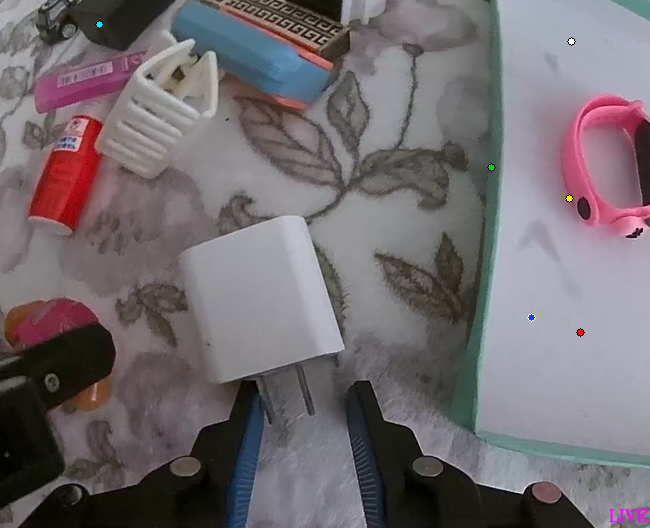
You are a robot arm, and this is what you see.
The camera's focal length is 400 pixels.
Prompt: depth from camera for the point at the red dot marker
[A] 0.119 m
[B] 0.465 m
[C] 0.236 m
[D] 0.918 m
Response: [A]

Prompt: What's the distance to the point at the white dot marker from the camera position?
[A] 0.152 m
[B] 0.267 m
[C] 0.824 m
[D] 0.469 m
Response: [A]

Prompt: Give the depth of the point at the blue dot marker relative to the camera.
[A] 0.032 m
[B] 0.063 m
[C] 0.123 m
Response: [C]

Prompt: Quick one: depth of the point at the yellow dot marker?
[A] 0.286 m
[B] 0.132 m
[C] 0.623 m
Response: [B]

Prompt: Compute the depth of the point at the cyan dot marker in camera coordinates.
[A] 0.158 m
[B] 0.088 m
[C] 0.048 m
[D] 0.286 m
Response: [A]

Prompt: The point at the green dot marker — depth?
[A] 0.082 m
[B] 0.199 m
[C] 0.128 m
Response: [C]

